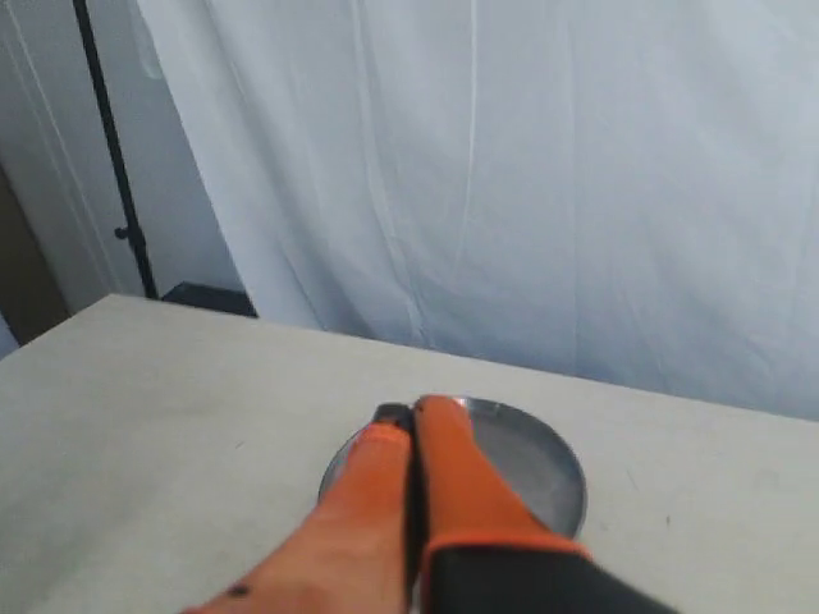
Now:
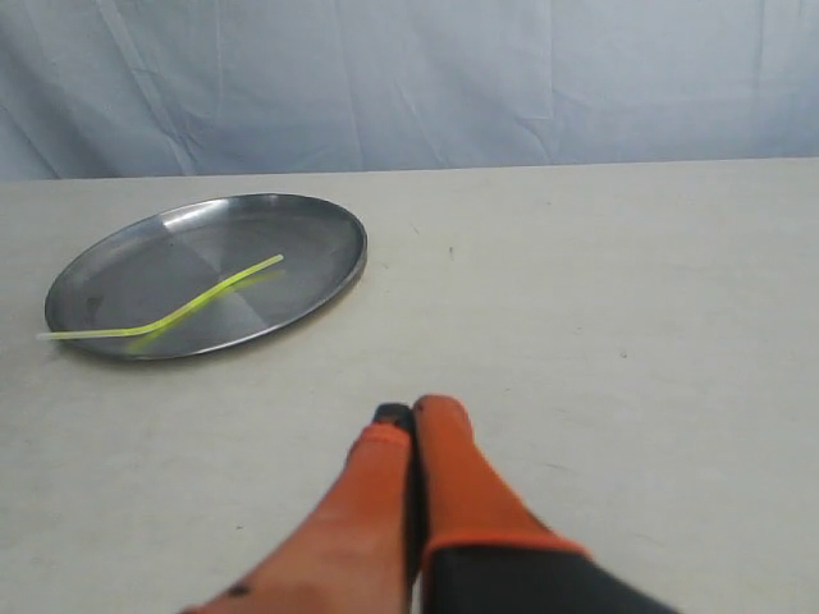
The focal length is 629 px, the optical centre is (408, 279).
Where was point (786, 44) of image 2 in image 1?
out of view
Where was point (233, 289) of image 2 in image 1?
hidden
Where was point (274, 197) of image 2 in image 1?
[499, 407]
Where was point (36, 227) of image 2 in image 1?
[302, 388]
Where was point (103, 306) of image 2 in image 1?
hidden
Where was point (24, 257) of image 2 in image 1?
[294, 426]
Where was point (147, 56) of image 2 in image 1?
[400, 229]
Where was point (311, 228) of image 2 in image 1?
[532, 452]
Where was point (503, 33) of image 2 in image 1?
[743, 267]
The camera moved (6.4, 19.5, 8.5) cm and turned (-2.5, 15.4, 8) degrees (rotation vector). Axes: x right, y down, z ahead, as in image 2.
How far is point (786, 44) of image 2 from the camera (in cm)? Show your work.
Match in image 1: out of view, so can't triangulate
Depth ~ 67.7 cm
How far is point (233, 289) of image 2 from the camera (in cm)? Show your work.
Match in image 1: hidden, so can't triangulate
Depth ~ 52.5 cm
